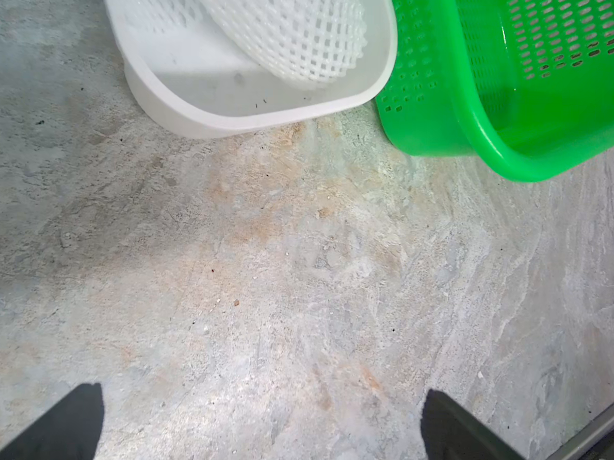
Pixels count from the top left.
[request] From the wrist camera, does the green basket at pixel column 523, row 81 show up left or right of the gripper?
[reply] I'm going with right.
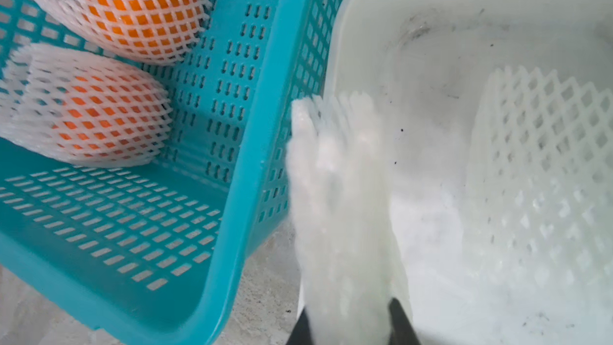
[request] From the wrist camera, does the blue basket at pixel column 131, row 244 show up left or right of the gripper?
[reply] I'm going with left.
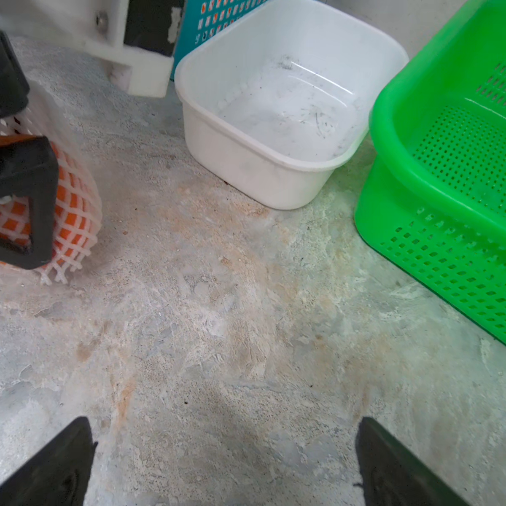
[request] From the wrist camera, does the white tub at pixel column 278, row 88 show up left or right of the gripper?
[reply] I'm going with right.
